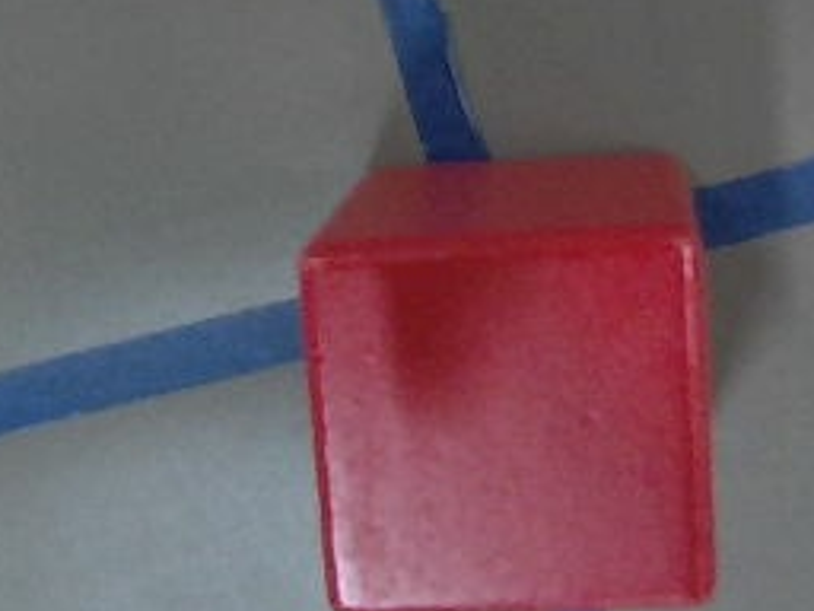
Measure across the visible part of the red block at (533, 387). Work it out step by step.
Real span ≈ 4.8 cm
Edges: (313, 396), (707, 380)
Apparent span = √((707 − 313)² + (396 − 380)²) = 394 px
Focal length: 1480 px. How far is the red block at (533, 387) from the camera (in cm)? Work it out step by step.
Distance = focal length × real span / apparent span = 1480 × 4.8 / 394 = 18.0 cm
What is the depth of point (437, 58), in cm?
22.3
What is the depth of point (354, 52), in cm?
22.3
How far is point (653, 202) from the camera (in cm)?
19.2
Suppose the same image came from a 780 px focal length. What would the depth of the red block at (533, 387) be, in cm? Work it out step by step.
Distance = focal length × real span / apparent span = 780 × 4.8 / 394 = 9.5 cm
